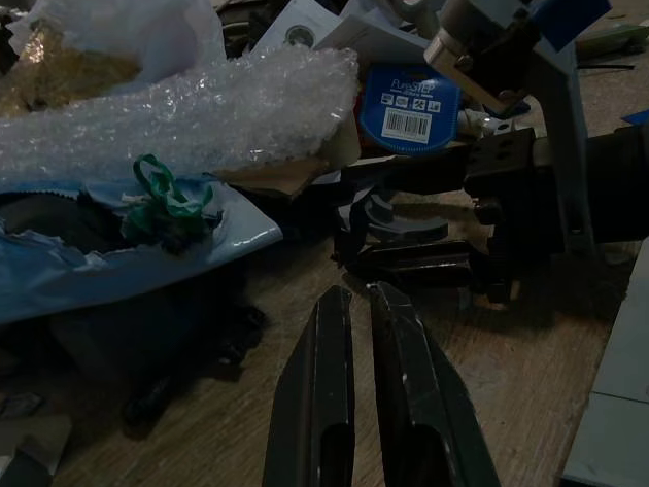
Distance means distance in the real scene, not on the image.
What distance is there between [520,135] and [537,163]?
2.5 centimetres

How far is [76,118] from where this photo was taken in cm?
20.3

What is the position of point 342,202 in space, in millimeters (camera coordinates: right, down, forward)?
(11, -25, 259)

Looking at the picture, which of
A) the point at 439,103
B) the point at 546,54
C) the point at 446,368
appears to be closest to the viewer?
the point at 446,368

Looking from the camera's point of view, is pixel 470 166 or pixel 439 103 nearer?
pixel 470 166

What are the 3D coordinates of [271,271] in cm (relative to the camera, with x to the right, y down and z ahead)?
(-3.3, 1.7, 26.1)

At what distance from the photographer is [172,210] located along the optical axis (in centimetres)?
16.7

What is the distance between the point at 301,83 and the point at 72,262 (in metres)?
0.150

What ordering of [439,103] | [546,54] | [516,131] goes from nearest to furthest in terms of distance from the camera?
1. [546,54]
2. [516,131]
3. [439,103]

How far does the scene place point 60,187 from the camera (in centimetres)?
17.9

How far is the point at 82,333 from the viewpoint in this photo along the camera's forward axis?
17.5cm

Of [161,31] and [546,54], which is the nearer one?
[546,54]

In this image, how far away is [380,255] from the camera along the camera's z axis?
0.761 ft

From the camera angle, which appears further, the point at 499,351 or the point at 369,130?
the point at 369,130

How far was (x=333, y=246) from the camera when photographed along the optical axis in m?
0.264

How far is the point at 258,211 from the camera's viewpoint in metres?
0.199

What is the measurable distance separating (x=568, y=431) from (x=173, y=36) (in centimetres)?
31.4

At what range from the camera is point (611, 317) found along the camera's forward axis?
204mm

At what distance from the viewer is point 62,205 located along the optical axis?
0.173 metres

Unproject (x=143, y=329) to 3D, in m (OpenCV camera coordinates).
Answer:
(-0.082, 0.039, 0.192)

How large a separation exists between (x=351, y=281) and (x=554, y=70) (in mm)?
145

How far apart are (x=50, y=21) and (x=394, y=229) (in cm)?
23.4

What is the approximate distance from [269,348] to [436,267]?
9.5 cm
